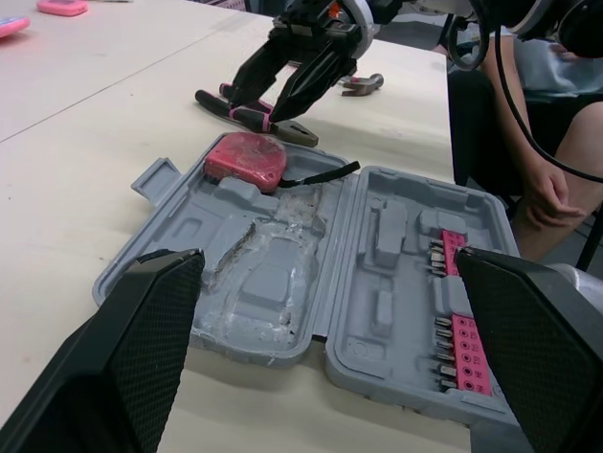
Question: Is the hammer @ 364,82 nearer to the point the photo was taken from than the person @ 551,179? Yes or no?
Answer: yes

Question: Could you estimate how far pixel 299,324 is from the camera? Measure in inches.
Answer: about 8.3 in

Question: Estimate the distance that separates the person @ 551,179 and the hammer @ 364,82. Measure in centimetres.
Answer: about 58.2 cm

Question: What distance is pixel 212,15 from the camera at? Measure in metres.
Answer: about 0.721 m

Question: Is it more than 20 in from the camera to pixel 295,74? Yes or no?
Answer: no

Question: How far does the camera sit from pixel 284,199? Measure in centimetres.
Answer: about 29.6 cm

